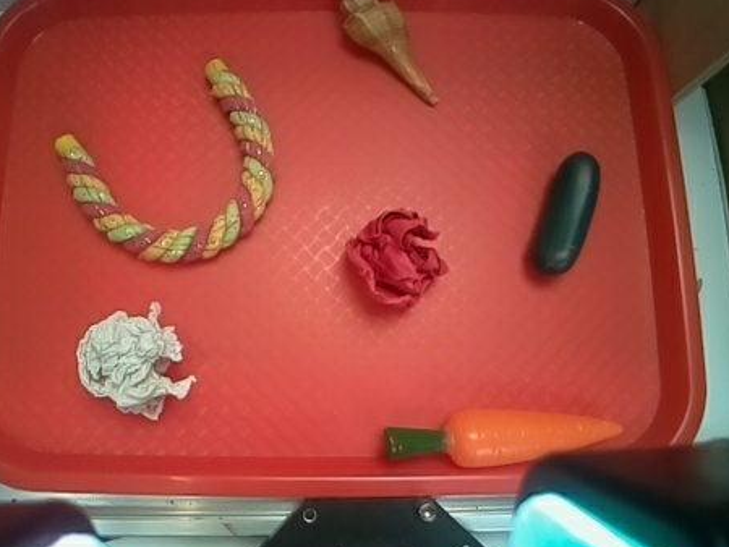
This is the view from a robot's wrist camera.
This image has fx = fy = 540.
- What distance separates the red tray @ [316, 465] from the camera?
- 26.9cm
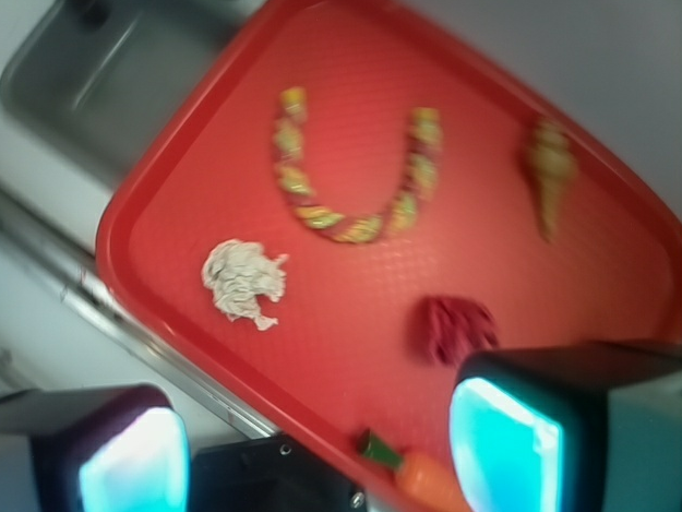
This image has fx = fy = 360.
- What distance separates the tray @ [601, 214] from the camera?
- 27.3cm
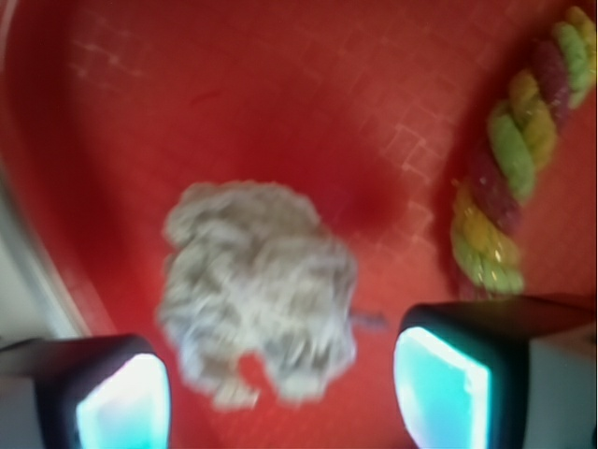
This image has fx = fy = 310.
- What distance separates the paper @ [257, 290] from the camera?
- 5.8cm
